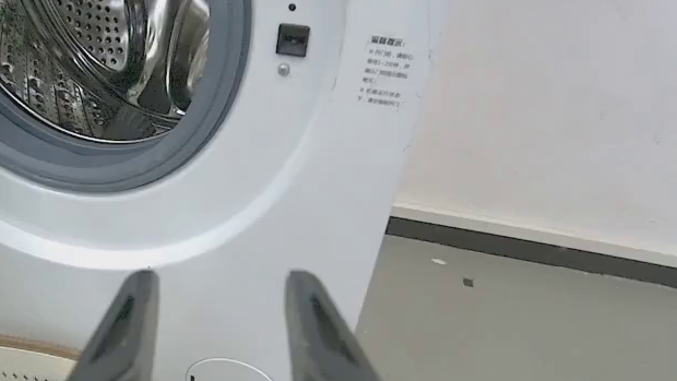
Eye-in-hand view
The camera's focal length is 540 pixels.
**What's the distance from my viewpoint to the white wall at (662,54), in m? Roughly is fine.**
0.89 metres

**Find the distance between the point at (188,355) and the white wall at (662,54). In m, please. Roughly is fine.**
0.79 metres

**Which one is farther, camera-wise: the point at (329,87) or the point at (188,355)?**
The point at (188,355)

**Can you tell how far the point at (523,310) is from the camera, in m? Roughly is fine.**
0.97 metres

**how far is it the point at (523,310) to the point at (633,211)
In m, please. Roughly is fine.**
0.25 metres

